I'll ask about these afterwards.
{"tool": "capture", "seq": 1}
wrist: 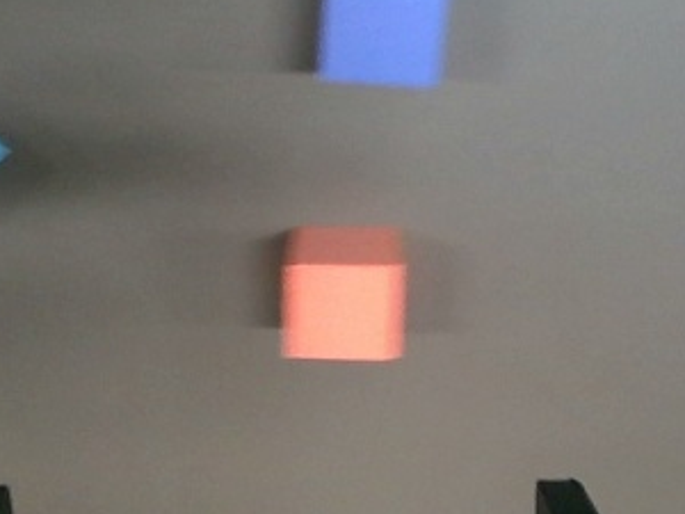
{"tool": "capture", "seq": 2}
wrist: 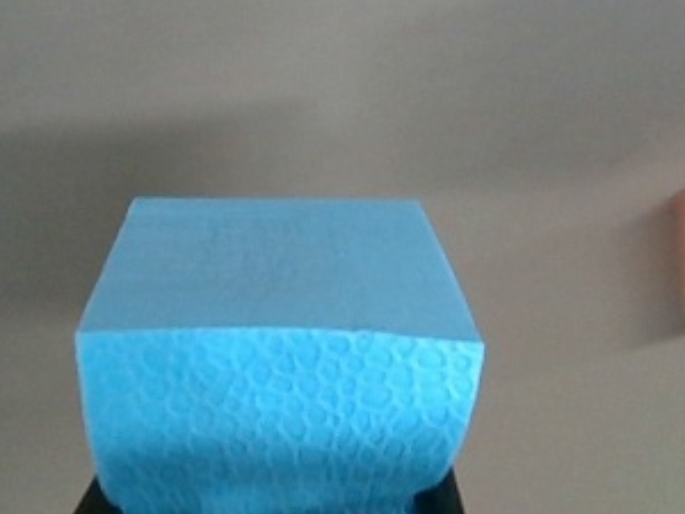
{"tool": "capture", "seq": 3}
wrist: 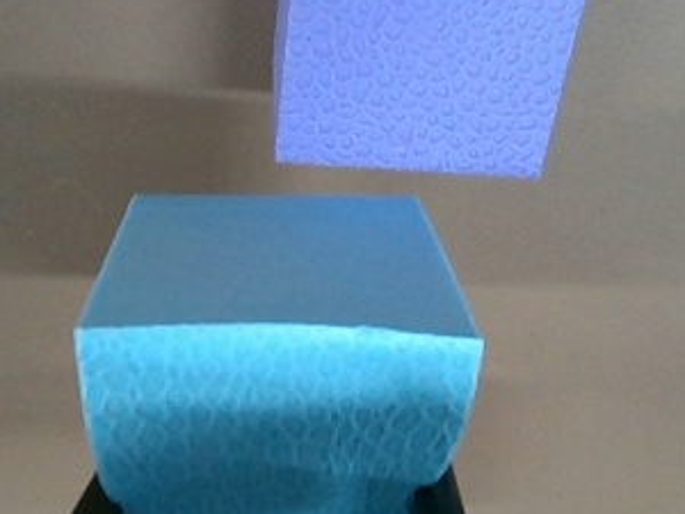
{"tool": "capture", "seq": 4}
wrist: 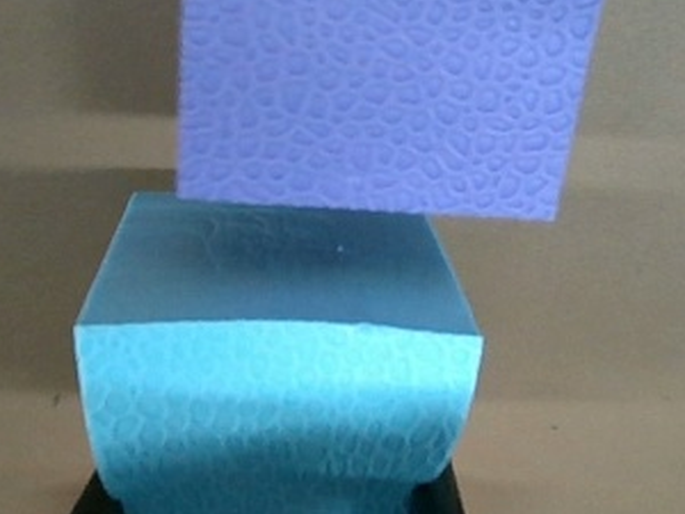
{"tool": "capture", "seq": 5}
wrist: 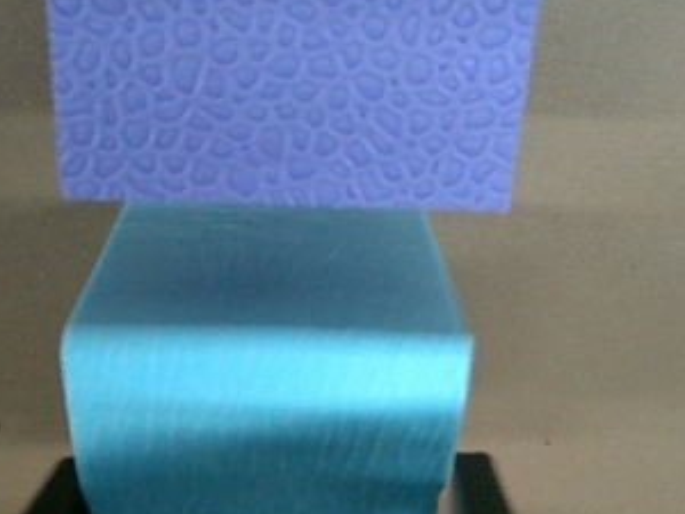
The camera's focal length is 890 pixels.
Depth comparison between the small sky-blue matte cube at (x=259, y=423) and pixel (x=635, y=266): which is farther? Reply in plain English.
Between the small sky-blue matte cube at (x=259, y=423) and pixel (x=635, y=266), the one lying at greater depth is pixel (x=635, y=266).
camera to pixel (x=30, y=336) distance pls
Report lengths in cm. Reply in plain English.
Pixel (x=30, y=336) is at a depth of 19.7 cm.
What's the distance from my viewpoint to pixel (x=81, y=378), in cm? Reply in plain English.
Looking through the camera, pixel (x=81, y=378) is about 12.7 cm away.
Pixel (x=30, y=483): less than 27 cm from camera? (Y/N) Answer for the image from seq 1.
N.
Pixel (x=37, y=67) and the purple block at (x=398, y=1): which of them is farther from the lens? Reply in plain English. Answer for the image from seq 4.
Of the two, pixel (x=37, y=67) and the purple block at (x=398, y=1), the farther is pixel (x=37, y=67).
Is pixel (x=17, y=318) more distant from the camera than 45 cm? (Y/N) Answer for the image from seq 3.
N.
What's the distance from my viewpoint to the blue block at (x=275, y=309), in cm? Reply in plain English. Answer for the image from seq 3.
The blue block at (x=275, y=309) has a depth from the camera of 13.9 cm.
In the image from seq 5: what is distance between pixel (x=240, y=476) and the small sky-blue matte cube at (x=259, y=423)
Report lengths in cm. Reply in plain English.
Pixel (x=240, y=476) and the small sky-blue matte cube at (x=259, y=423) are 1.0 cm apart.
